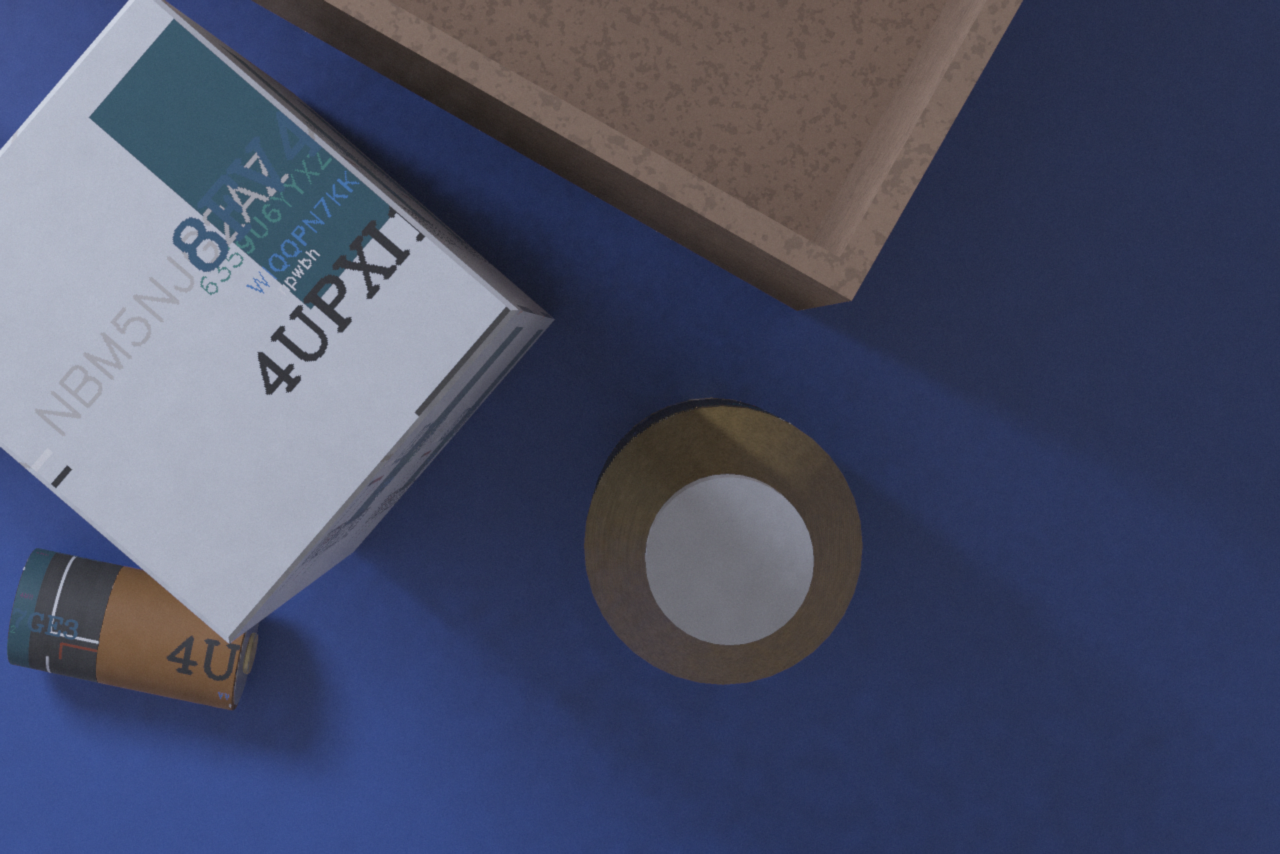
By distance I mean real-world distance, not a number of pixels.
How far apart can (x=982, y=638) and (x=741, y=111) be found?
129mm

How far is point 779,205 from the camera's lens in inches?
25.98

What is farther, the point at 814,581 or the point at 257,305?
the point at 814,581

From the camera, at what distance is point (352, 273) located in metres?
0.460

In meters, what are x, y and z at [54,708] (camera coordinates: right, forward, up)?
(-0.130, 0.666, -0.063)

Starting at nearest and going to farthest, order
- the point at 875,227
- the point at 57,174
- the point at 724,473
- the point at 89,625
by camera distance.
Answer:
the point at 57,174 < the point at 875,227 < the point at 724,473 < the point at 89,625

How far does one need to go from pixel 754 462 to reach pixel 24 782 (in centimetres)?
20.7

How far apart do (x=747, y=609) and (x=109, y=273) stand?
5.39 inches

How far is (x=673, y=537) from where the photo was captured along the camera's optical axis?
1.750 feet

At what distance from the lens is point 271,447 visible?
46.1cm

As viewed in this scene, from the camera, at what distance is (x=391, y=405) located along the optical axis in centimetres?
46.1

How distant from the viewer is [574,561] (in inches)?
26.18

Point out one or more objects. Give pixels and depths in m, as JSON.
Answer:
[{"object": "bottle", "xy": [721, 542], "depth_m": 0.533}]

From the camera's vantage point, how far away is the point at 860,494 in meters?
0.665

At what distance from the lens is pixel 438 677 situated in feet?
2.184

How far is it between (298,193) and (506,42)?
0.206 metres

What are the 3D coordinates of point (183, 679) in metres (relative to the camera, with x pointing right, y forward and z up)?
(-0.098, 0.642, -0.054)

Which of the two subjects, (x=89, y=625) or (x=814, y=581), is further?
(x=89, y=625)
